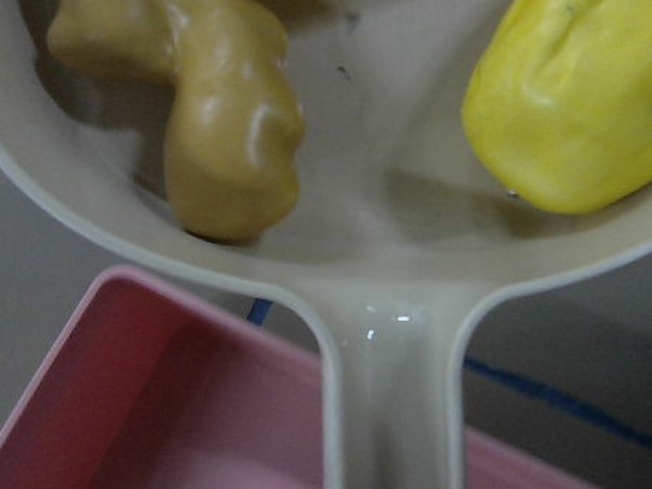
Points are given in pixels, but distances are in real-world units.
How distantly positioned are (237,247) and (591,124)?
0.100 metres

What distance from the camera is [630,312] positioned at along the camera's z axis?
14.62 inches

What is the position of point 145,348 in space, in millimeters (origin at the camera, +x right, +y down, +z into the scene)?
(-95, 55, 360)

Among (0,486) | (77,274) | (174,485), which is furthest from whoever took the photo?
(77,274)

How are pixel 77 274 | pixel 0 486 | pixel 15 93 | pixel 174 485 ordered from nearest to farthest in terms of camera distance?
pixel 15 93 < pixel 0 486 < pixel 174 485 < pixel 77 274

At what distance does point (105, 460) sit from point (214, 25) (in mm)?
269

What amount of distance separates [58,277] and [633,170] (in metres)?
0.322

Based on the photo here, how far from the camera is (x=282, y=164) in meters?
0.182

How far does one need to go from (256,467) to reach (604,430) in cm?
18.6

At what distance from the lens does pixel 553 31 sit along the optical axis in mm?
173

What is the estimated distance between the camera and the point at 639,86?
0.550ft

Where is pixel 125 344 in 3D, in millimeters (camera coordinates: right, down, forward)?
(-99, 50, 339)

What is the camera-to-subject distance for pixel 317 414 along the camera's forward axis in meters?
0.365

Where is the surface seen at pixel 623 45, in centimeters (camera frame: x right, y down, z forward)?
(7.5, -5.0, 16.8)

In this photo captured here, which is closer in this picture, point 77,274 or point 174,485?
point 174,485

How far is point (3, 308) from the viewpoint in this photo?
0.392m

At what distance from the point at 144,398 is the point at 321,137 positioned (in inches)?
8.97

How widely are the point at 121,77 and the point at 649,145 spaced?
145 mm

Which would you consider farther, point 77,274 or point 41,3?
point 77,274

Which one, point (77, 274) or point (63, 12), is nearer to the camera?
point (63, 12)

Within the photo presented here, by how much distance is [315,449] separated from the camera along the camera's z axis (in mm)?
360

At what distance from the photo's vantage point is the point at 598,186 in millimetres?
180

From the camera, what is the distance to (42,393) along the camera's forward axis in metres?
0.290
